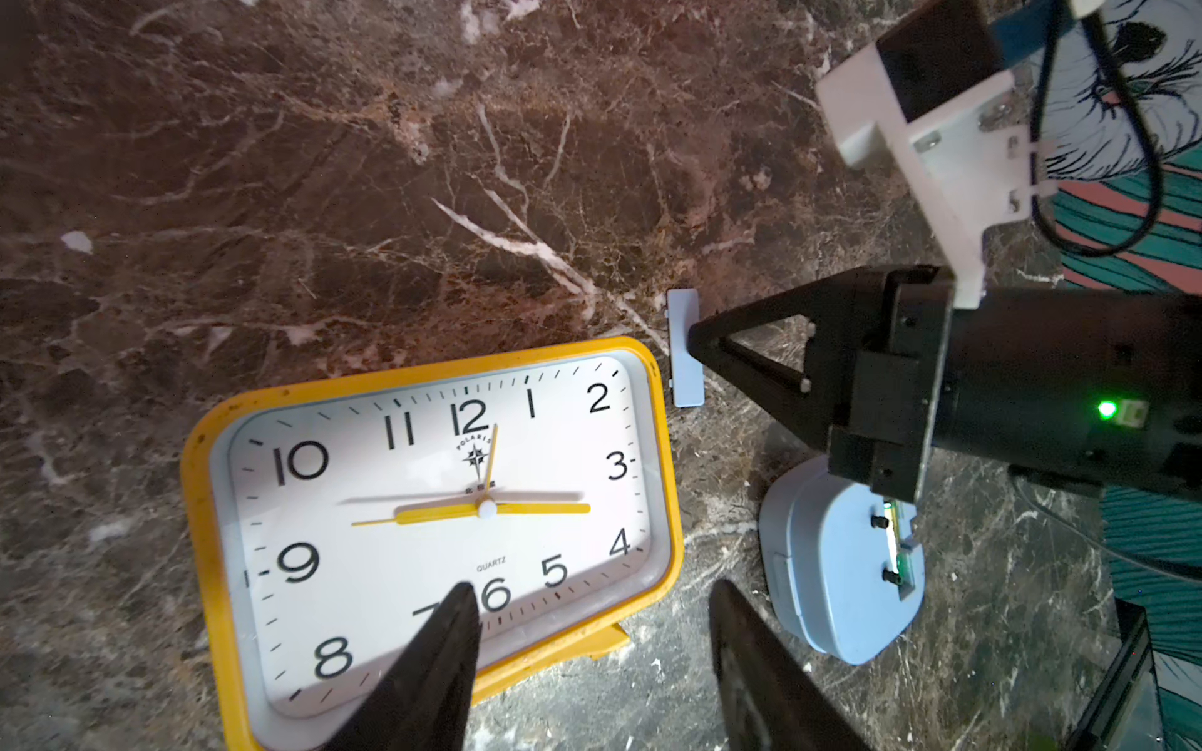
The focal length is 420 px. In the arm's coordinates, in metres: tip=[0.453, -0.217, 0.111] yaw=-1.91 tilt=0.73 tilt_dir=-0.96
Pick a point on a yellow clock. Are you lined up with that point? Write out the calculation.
Yellow clock: at (442, 521)
Where the gripper would land if lowered straight down: (510, 533)
Gap right in the image ≈ -0.023 m
Gap up in the image ≈ 0.006 m
Image right, in the arm's axes = (cos(yaw), sin(yaw)) = (cos(-1.91), sin(-1.91)) = (-0.333, -0.943)
Image up, in the arm's axes = (-sin(yaw), cos(yaw)) = (0.943, -0.333)
Move = gap right · image right + gap up · image up = -0.023 · (-0.333, -0.943) + 0.006 · (0.943, -0.333) = (0.013, 0.020) m
Target = tip + move = (0.453, -0.217) + (0.013, 0.020) = (0.466, -0.197) m
Length of the move = √(0.013² + 0.020²) = 0.024 m
Lined up (within 0.02 m)? 0.024 ≥ 0.02, so no
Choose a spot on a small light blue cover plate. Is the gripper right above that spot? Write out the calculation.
Small light blue cover plate: at (679, 354)
Where the gripper would land if lowered straight down: (510, 533)
Gap right in the image ≈ 0.099 m
Gap up in the image ≈ 0.068 m
Image right, in the arm's axes = (cos(yaw), sin(yaw)) = (cos(-1.91), sin(-1.91)) = (-0.333, -0.943)
Image up, in the arm's axes = (-sin(yaw), cos(yaw)) = (0.943, -0.333)
Move = gap right · image right + gap up · image up = 0.099 · (-0.333, -0.943) + 0.068 · (0.943, -0.333) = (0.031, -0.116) m
Target = tip + move = (0.453, -0.217) + (0.031, -0.116) = (0.484, -0.333) m
Length of the move = √(0.031² + (-0.116)²) = 0.120 m
Lined up (within 0.02 m)? 0.120 ≥ 0.02, so no
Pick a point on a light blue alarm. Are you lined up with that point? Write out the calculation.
Light blue alarm: at (839, 572)
Where the gripper would land if lowered straight down: (510, 533)
Gap right in the image ≈ 0.169 m
Gap up in the image ≈ -0.037 m
Image right, in the arm's axes = (cos(yaw), sin(yaw)) = (cos(-1.91), sin(-1.91)) = (-0.333, -0.943)
Image up, in the arm's axes = (-sin(yaw), cos(yaw)) = (0.943, -0.333)
Move = gap right · image right + gap up · image up = 0.169 · (-0.333, -0.943) + (-0.037) · (0.943, -0.333) = (-0.091, -0.147) m
Target = tip + move = (0.453, -0.217) + (-0.091, -0.147) = (0.362, -0.364) m
Length of the move = √((-0.091)² + (-0.147)²) = 0.173 m
Lined up (within 0.02 m)? 0.173 ≥ 0.02, so no
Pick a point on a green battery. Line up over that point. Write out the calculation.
Green battery: at (896, 546)
Where the gripper would land if lowered straight down: (510, 533)
Gap right in the image ≈ 0.220 m
Gap up in the image ≈ -0.033 m
Image right, in the arm's axes = (cos(yaw), sin(yaw)) = (cos(-1.91), sin(-1.91)) = (-0.333, -0.943)
Image up, in the arm's axes = (-sin(yaw), cos(yaw)) = (0.943, -0.333)
Move = gap right · image right + gap up · image up = 0.220 · (-0.333, -0.943) + (-0.033) · (0.943, -0.333) = (-0.104, -0.196) m
Target = tip + move = (0.453, -0.217) + (-0.104, -0.196) = (0.349, -0.413) m
Length of the move = √((-0.104)² + (-0.196)²) = 0.222 m
Lined up already (within 0.02 m)? 0.222 ≥ 0.02, so no
